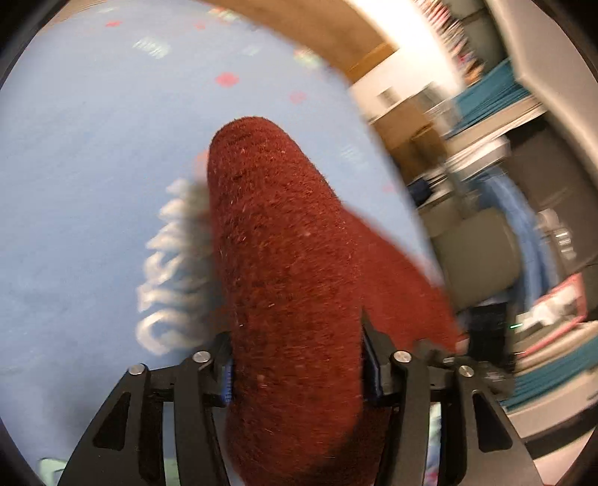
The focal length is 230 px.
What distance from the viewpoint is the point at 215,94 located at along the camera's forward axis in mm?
280

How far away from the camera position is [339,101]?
0.812 metres

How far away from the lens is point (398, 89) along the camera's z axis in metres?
1.496

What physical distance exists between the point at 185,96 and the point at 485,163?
2381 mm

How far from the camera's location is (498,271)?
31.60 inches

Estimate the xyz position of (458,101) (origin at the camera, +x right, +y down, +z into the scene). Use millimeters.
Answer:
(1411, -1373, 1418)

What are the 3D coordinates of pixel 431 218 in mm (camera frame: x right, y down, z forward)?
(1102, -288, 1759)

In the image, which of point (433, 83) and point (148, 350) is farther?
point (433, 83)

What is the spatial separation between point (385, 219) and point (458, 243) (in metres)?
0.788

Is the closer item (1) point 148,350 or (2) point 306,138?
(1) point 148,350

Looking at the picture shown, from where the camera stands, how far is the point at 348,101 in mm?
951

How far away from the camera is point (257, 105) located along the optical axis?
0.346 meters

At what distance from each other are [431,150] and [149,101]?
1.969m

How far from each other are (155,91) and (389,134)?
190.0 centimetres

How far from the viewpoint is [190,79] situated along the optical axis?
0.830ft

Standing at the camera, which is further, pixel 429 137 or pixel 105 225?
pixel 429 137

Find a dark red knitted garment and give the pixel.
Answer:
(277, 262)

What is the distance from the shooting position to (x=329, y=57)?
1184 mm

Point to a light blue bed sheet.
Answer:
(74, 187)
